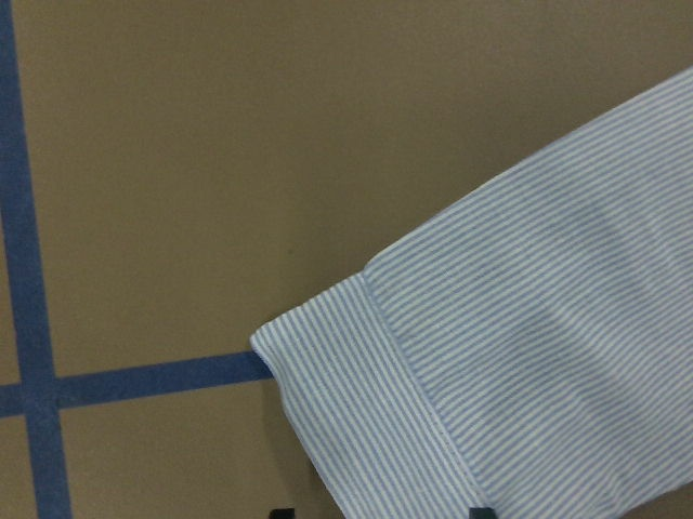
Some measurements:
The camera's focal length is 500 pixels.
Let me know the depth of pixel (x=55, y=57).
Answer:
About 0.157 metres.
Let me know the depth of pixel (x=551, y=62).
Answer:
About 0.184 metres.
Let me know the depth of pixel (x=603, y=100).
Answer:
About 0.188 metres.
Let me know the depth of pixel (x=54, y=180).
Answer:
About 0.157 metres.
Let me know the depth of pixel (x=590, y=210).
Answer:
About 0.184 metres.
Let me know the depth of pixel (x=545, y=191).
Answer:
About 0.182 metres.
